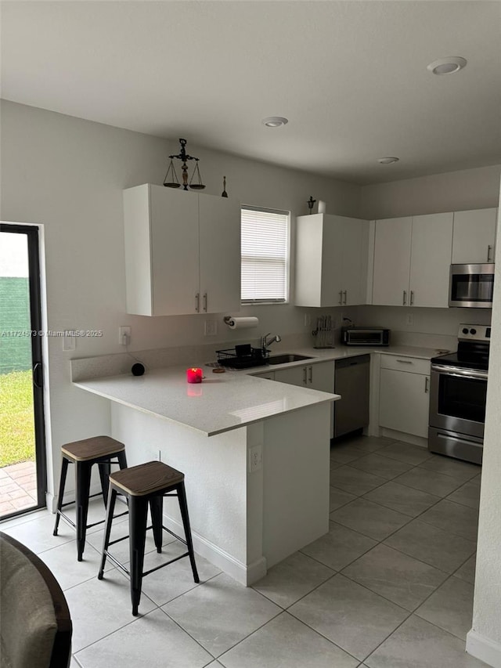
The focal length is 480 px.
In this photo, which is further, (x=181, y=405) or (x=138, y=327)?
(x=138, y=327)

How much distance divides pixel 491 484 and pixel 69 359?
264cm

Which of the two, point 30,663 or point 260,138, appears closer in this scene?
point 30,663

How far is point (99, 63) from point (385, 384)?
367cm

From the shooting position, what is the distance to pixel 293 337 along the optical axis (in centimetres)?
483

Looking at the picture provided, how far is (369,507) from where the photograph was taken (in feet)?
11.0

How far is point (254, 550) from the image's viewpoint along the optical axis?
8.27 ft

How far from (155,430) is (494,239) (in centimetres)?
323

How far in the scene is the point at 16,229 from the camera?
3.05m

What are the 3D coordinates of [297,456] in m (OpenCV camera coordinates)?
(0.27, 0.71, 2.75)

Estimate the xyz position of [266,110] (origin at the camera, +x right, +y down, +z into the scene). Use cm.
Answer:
(10, -139, 297)

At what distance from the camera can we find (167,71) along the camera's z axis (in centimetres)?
243

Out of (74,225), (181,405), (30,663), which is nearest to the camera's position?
(30,663)

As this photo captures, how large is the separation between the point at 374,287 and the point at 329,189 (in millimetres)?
1148

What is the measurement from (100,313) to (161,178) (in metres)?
1.14

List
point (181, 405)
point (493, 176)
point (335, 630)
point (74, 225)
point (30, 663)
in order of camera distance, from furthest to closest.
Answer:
point (493, 176) → point (74, 225) → point (181, 405) → point (335, 630) → point (30, 663)

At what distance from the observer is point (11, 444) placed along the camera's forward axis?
10.6 feet

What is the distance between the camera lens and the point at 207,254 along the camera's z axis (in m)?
3.60

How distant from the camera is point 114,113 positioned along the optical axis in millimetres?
3051

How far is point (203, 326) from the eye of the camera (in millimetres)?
4051

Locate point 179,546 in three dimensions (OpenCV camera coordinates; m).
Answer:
(-0.43, 1.27, 2.87)

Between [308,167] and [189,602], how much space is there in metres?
3.76

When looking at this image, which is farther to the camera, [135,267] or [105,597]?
[135,267]
